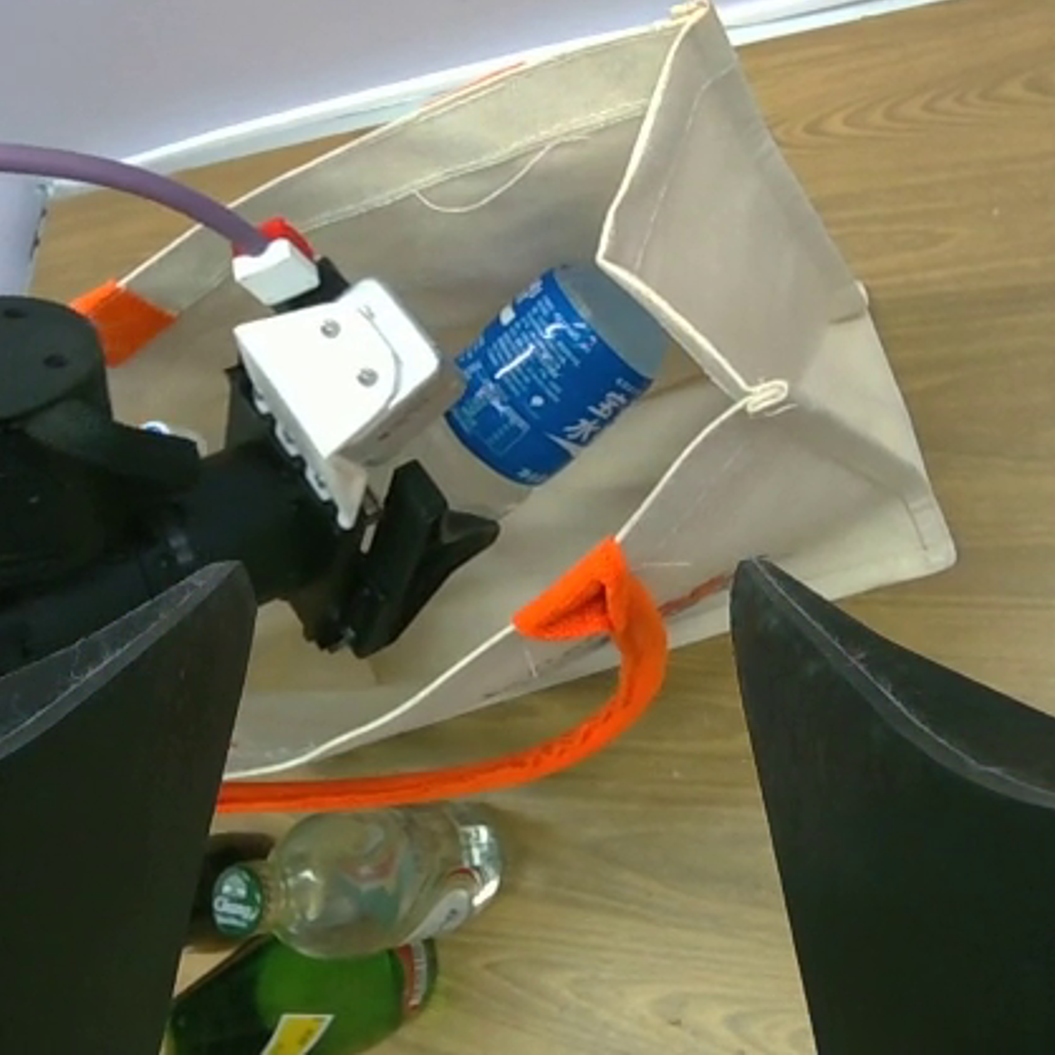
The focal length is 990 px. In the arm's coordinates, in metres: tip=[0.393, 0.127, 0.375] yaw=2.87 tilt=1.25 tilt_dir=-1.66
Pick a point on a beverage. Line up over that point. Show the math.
Beverage: pixel (574, 349)
Going straight down, the gripper lands at: (894, 724)
Error right in the picture ≈ -0.067 m
Error up in the picture ≈ 0.126 m
Picture right, in the arm's axes = (cos(yaw), sin(yaw)) = (cos(2.87), sin(2.87)) = (-0.963, 0.268)
Picture up, in the arm's axes = (-sin(yaw), cos(yaw)) = (-0.268, -0.963)
Move = error right × picture right + error up × picture up = -0.067 × (-0.963, 0.268) + 0.126 × (-0.268, -0.963) = (0.031, -0.139) m
New position = tip + move = (0.393, 0.127) + (0.031, -0.139) = (0.424, -0.012) m
Distance to move = √(0.031² + (-0.139)²) = 0.142 m
Lined up before moving (within 0.02 m)? 0.142 ≥ 0.02, so no
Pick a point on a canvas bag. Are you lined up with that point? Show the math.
Canvas bag: pixel (652, 157)
Going straight down, the gripper lands at: (894, 724)
Error right in the picture ≈ -0.008 m
Error up in the picture ≈ 0.146 m
Picture right, in the arm's axes = (cos(yaw), sin(yaw)) = (cos(2.87), sin(2.87)) = (-0.963, 0.268)
Picture up, in the arm's axes = (-sin(yaw), cos(yaw)) = (-0.268, -0.963)
Move = error right × picture right + error up × picture up = -0.008 × (-0.963, 0.268) + 0.146 × (-0.268, -0.963) = (-0.031, -0.143) m
New position = tip + move = (0.393, 0.127) + (-0.031, -0.143) = (0.362, -0.016) m
Distance to move = √((-0.031)² + (-0.143)²) = 0.146 m
Lined up (within 0.02 m)? 0.146 ≥ 0.02, so no
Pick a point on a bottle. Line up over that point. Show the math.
Bottle: pixel (354, 884)
Going straight down, the gripper lands at: (894, 724)
Error right in the picture ≈ -0.210 m
Error up in the picture ≈ -0.065 m
Picture right, in the arm's axes = (cos(yaw), sin(yaw)) = (cos(2.87), sin(2.87)) = (-0.963, 0.268)
Picture up, in the arm's axes = (-sin(yaw), cos(yaw)) = (-0.268, -0.963)
Move = error right × picture right + error up × picture up = -0.210 × (-0.963, 0.268) + (-0.065) × (-0.268, -0.963) = (0.220, 0.006) m
New position = tip + move = (0.393, 0.127) + (0.220, 0.006) = (0.613, 0.133) m
Distance to move = √(0.220² + 0.006²) = 0.220 m
Lined up before moving (within 0.02 m)? 0.220 ≥ 0.02, so no
